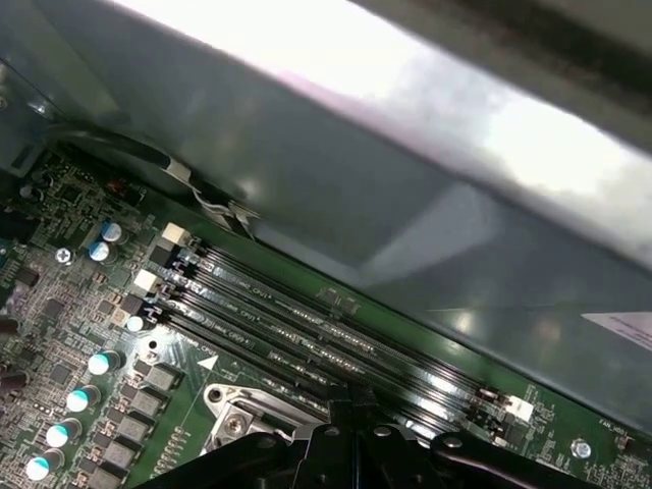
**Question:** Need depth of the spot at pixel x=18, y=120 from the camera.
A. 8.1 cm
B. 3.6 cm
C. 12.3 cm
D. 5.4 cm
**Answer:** C

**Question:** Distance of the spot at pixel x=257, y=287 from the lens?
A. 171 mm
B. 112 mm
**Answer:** A

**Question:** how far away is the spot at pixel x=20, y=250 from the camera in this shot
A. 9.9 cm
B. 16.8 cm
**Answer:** B

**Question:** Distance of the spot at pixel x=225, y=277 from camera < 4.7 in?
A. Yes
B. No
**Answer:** B

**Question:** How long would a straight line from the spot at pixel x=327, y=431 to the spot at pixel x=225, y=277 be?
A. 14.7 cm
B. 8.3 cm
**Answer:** B

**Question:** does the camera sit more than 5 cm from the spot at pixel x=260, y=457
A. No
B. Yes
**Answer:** B

